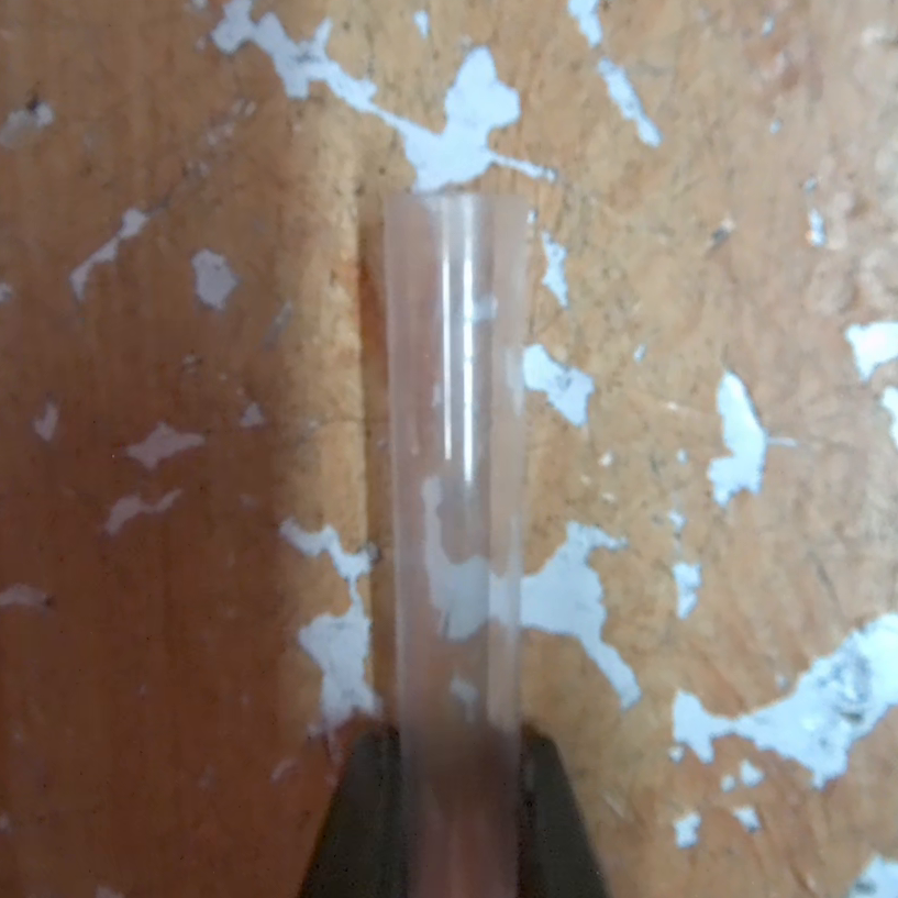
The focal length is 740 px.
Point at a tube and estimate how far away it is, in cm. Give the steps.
Location: (436, 500)
Opposite edges: (396, 616), (519, 616)
Span in the image = 519 - 396 = 123 px
Real span ≈ 1.5 cm
Distance from the camera = focal length × real span / span in the image = 740 × 1.5 / 123 = 9.0 cm
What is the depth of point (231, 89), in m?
0.09
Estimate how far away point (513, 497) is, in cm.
8.8
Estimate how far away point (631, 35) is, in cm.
8.2
